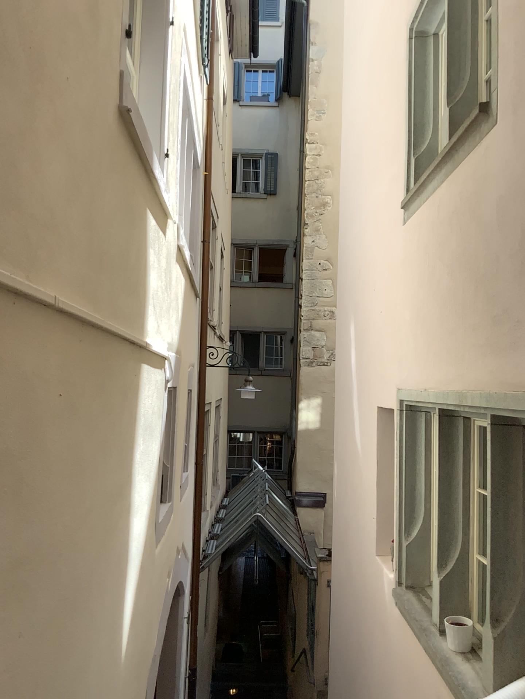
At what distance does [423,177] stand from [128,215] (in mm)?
1810

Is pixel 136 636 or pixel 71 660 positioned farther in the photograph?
pixel 136 636

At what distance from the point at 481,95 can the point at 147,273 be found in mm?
1839

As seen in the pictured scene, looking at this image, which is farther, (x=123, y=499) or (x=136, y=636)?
(x=136, y=636)

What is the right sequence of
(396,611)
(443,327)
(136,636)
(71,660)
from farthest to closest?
(396,611), (136,636), (443,327), (71,660)

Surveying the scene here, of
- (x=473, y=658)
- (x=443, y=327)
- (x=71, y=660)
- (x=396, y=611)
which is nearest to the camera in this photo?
(x=71, y=660)

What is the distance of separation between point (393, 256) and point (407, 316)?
25.0 inches

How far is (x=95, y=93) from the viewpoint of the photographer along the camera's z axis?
2.06 metres

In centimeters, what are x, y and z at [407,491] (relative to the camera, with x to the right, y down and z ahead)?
(96, 96, 387)

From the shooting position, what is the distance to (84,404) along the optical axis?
2.09 metres

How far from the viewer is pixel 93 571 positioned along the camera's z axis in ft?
7.45

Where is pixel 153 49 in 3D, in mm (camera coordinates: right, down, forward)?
(-852, -2305, 4492)

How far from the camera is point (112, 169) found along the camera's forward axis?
231 centimetres

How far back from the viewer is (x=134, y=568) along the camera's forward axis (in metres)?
3.26

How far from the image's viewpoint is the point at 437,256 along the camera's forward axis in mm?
3258

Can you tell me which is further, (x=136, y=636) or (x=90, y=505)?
(x=136, y=636)

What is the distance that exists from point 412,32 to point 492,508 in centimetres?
339

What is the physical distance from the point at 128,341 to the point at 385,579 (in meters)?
2.61

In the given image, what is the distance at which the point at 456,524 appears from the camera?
3.11 m

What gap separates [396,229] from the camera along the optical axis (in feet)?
14.0

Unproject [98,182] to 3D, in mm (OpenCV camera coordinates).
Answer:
(-601, -599, 2117)

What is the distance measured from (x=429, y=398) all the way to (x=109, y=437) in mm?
1773

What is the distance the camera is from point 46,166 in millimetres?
1602
